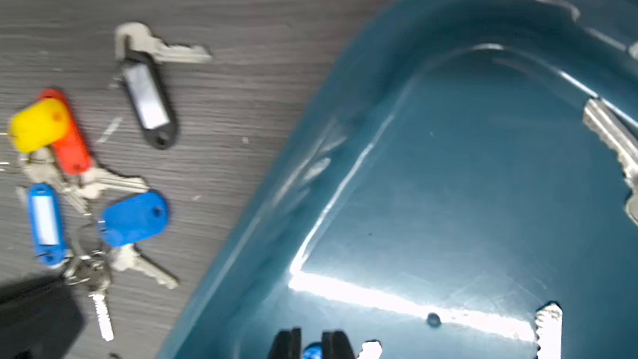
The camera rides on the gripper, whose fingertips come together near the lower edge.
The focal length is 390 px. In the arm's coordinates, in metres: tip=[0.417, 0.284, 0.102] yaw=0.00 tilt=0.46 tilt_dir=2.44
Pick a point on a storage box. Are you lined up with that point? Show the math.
Storage box: at (445, 198)
Where the gripper would land: (392, 220)
Offset right in the picture ≈ 0.021 m
Offset up in the picture ≈ 0.012 m
Picture right, in the arm's axes = (cos(yaw), sin(yaw)) = (cos(0.00), sin(0.00)) = (1.000, 0.000)
Picture up, in the arm's axes = (-sin(yaw), cos(yaw)) = (0.000, 1.000)
Move = offset right * picture right + offset up * picture up = 0.021 * (1.000, 0.000) + 0.012 * (0.000, 1.000) = (0.021, 0.012) m
Target = tip + move = (0.417, 0.284) + (0.021, 0.012) = (0.438, 0.296) m
Distance to move = sqrt(0.021^2 + 0.012^2) = 0.024 m
Lined up (within 0.02 m)? 0.024 >= 0.02, so no
